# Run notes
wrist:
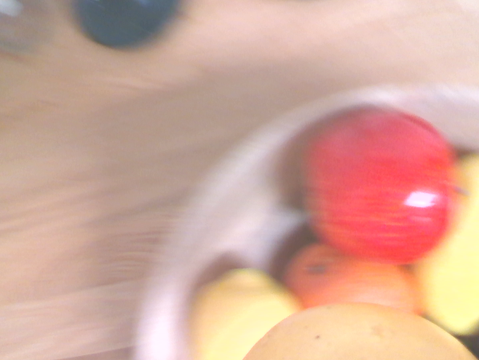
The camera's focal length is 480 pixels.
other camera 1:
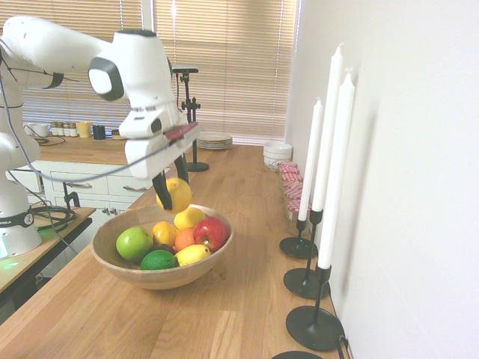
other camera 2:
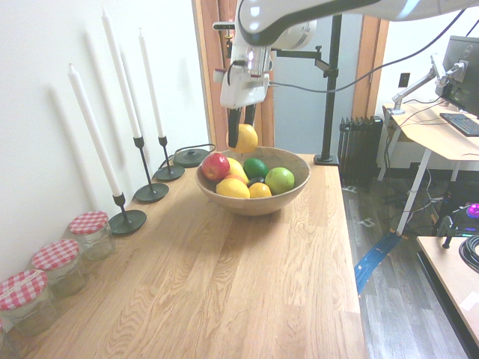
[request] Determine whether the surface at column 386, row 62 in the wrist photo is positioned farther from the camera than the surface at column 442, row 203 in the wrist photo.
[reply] Yes.
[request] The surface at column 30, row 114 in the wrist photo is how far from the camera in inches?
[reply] 14.4 in.
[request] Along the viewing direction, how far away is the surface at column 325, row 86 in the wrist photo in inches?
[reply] 12.4 in.
